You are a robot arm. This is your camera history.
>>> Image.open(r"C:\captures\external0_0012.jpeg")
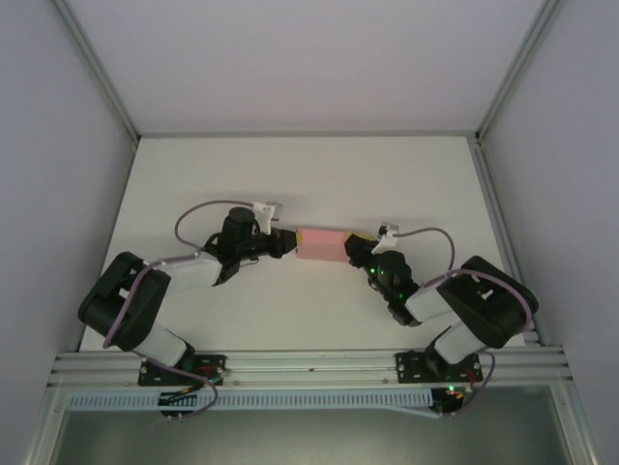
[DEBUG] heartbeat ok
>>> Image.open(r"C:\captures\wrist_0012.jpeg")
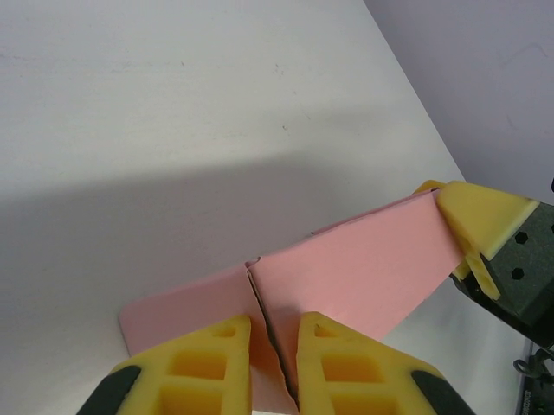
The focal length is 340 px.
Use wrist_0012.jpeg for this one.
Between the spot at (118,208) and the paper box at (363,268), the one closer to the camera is the paper box at (363,268).
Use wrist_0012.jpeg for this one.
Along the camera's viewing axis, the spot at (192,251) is 18.8cm out.
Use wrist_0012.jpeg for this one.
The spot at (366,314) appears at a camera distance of 10.8cm.
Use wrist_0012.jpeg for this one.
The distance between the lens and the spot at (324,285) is 10.1cm.
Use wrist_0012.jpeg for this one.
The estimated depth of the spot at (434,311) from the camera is 32.8cm.
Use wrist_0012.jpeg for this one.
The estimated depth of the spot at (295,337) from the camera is 8.9cm.
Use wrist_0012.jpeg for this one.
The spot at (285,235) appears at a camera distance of 23.8cm.
